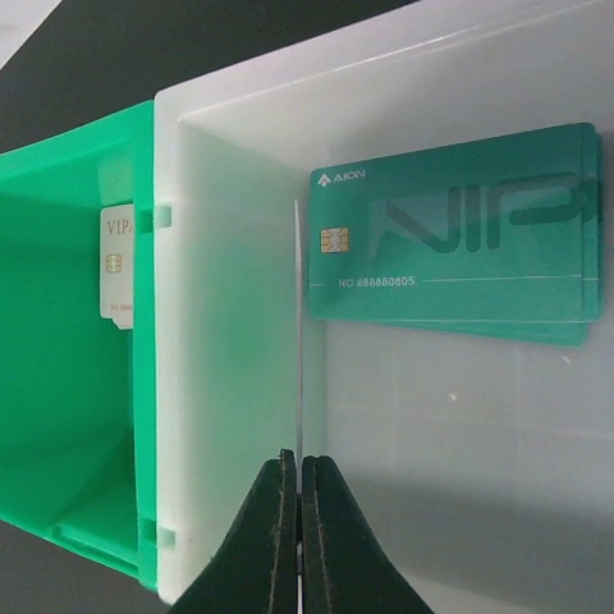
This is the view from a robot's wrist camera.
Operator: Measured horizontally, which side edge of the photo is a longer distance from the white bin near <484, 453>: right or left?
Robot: left
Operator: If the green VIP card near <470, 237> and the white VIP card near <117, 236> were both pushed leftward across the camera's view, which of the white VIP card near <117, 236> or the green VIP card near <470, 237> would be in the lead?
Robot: the white VIP card
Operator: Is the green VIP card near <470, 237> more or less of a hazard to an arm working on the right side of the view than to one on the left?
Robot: more
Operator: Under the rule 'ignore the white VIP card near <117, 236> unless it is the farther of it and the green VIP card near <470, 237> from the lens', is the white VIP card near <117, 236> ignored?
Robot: no
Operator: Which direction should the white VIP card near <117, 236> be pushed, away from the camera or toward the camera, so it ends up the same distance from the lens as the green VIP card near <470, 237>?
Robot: toward the camera
